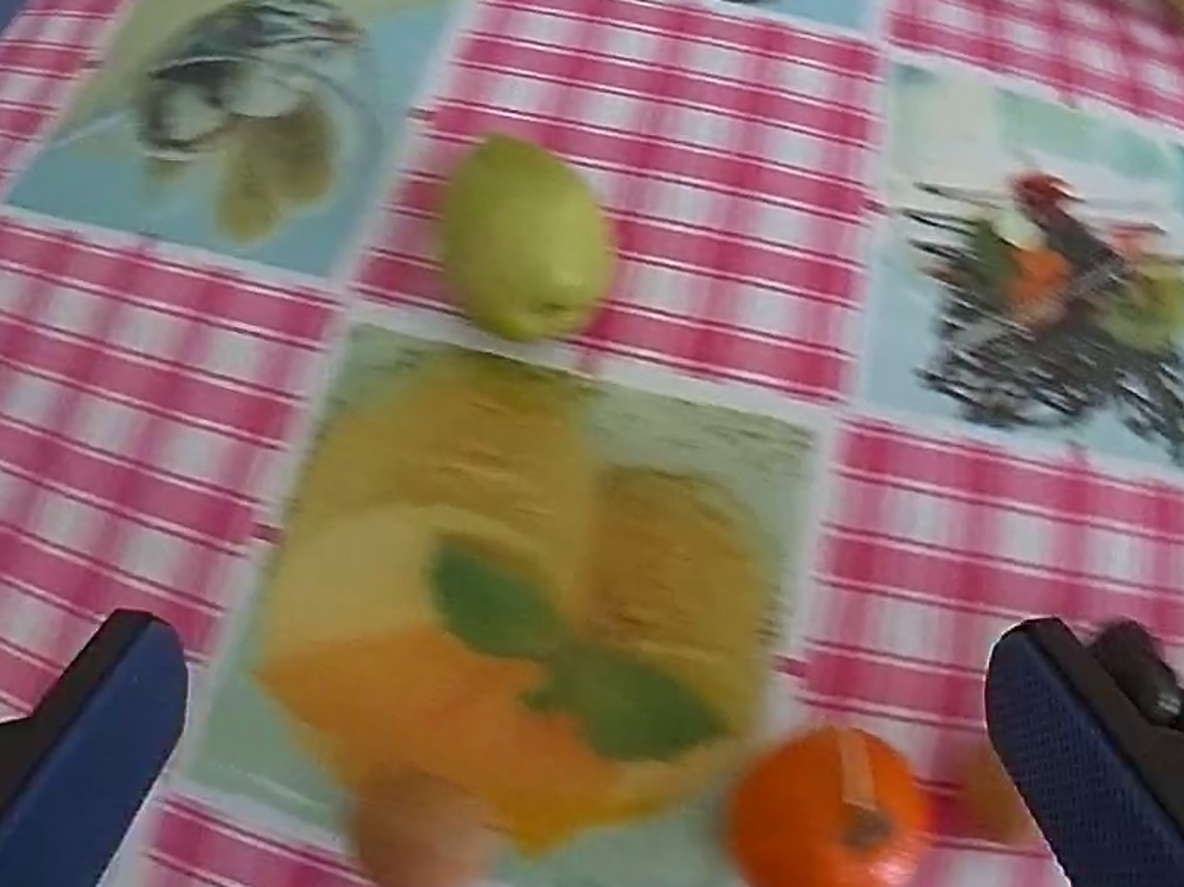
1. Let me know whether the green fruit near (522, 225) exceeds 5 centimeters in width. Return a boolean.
False
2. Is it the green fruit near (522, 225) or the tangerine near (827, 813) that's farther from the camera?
green fruit
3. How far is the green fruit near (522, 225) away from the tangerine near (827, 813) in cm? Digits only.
13.3
